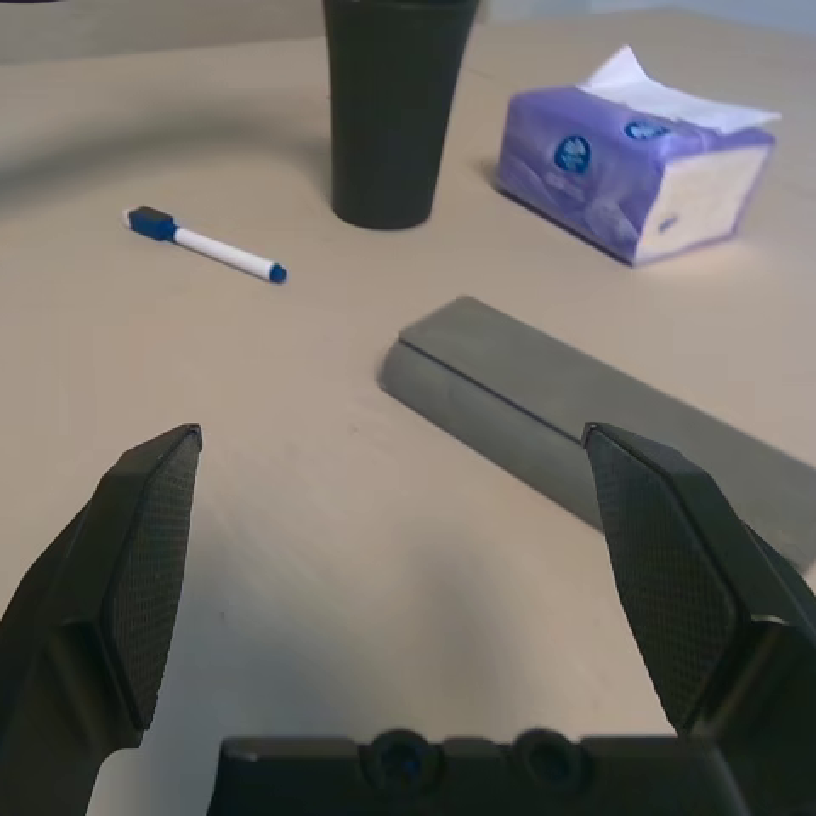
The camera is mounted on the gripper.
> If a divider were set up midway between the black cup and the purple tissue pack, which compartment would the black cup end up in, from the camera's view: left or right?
Left.
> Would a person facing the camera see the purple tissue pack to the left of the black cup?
Yes.
